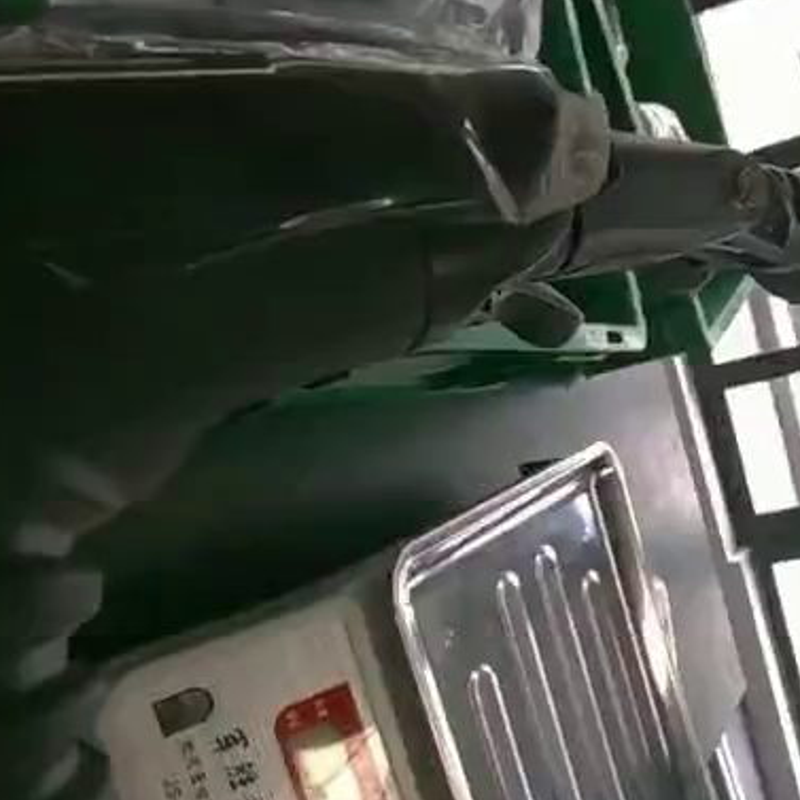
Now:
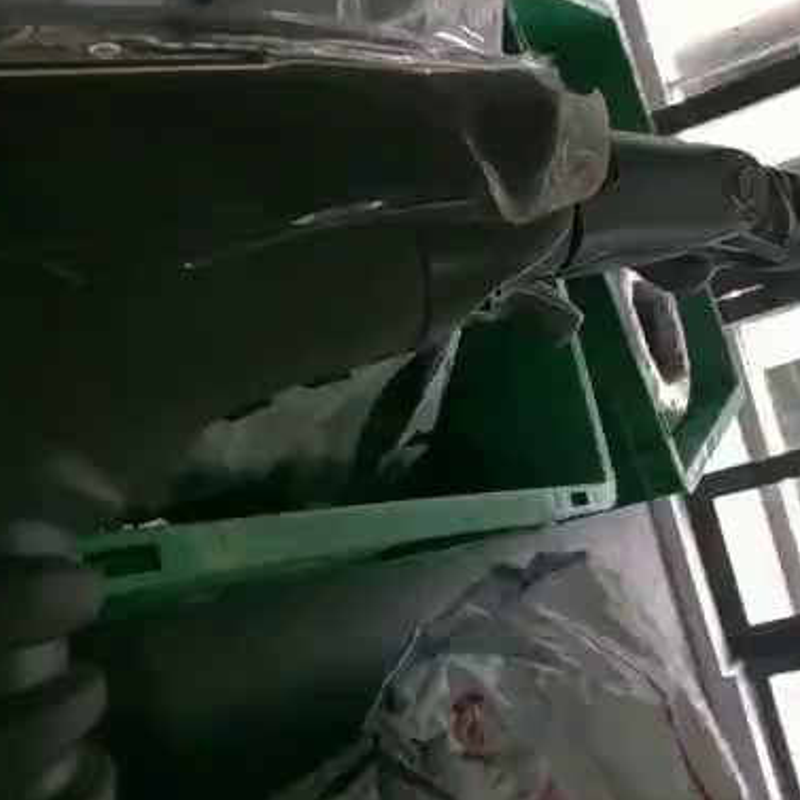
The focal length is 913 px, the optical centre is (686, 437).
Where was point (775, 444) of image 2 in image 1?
[786, 337]
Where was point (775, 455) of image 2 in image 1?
[786, 348]
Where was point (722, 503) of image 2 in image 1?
[732, 395]
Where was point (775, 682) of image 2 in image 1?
[778, 569]
